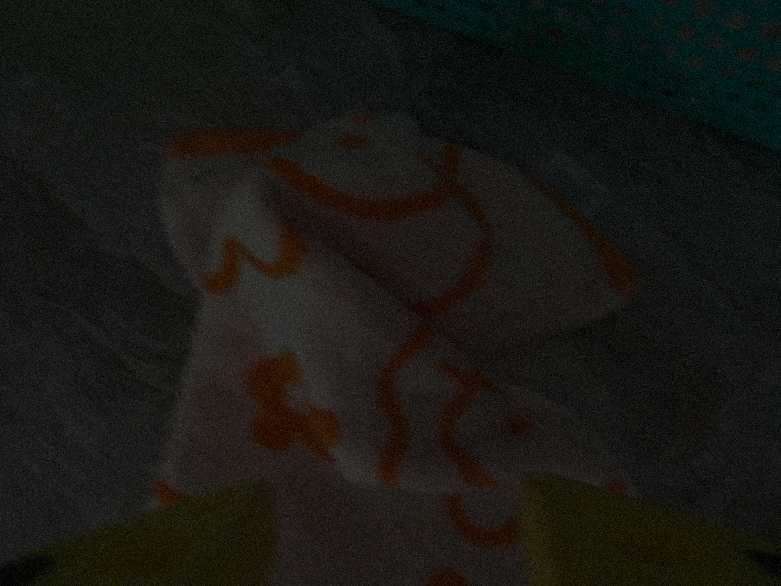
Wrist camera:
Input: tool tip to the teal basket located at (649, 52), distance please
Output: Approx. 19.2 centimeters
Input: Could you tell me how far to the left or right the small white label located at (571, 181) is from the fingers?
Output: 8.1 centimeters right
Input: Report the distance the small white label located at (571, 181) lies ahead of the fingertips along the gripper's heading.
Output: Approx. 16.2 centimeters
